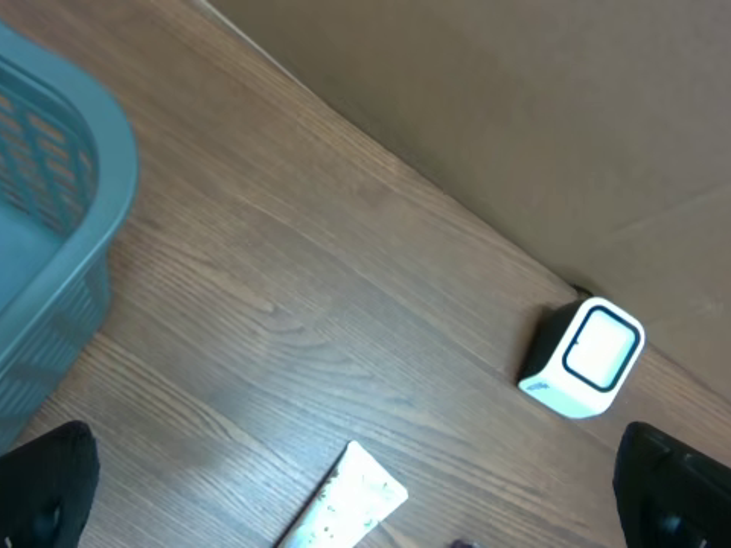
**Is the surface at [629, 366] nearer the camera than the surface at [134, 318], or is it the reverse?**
The surface at [134, 318].

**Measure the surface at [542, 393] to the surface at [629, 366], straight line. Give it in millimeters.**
99 mm.

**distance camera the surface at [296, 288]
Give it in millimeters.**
551 mm.

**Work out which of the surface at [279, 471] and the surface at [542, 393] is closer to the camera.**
The surface at [279, 471].

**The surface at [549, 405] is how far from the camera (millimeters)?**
604 mm.

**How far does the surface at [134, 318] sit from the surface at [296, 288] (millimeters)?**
169 mm.

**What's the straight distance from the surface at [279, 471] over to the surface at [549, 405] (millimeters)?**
330 mm.

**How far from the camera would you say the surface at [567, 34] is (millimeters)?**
426 mm.

